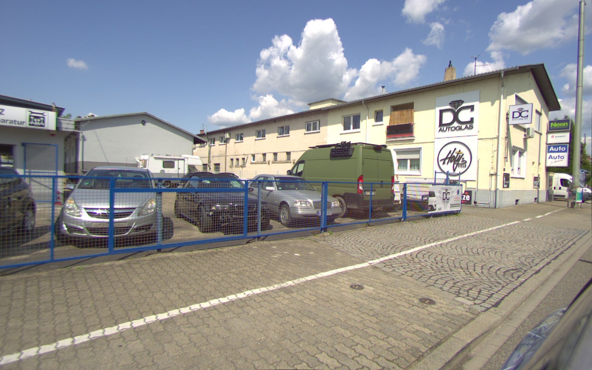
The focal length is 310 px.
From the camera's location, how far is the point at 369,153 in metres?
10.4

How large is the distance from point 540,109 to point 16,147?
97.0ft

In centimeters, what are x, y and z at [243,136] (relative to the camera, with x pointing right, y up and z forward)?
(-595, 527, 3722)

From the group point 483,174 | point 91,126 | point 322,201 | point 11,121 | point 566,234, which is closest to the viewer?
point 322,201

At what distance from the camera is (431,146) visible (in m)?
19.7

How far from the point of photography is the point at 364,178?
10197 mm

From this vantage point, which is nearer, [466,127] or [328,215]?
[328,215]

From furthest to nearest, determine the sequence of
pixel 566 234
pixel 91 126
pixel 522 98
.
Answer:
1. pixel 91 126
2. pixel 522 98
3. pixel 566 234

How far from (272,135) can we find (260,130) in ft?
8.43

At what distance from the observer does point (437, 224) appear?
974cm

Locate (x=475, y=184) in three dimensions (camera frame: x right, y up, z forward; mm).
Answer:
(10648, -169, 17781)

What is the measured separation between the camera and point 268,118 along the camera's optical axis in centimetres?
3228

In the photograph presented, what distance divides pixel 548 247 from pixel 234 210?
23.6 feet

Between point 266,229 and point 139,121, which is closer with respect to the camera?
point 266,229

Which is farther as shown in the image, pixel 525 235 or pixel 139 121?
pixel 139 121

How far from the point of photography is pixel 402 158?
21.8 m

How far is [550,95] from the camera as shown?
22456 millimetres

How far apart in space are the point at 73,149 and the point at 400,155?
109 feet

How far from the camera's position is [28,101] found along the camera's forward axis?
59.4 m

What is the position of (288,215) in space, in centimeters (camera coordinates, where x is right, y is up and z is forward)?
(-9, -92, 855)

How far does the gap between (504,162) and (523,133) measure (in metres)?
3.62

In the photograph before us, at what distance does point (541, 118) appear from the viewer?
22.1 meters

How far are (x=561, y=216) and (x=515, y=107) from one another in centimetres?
603
